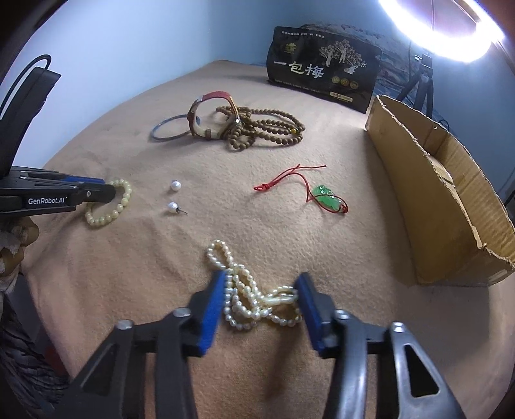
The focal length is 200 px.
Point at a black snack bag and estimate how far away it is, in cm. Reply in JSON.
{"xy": [331, 66], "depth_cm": 28.1}
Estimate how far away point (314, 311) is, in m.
0.079
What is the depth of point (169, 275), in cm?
11.9
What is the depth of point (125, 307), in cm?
10.3
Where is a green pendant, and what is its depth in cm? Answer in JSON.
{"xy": [331, 202], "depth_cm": 15.5}
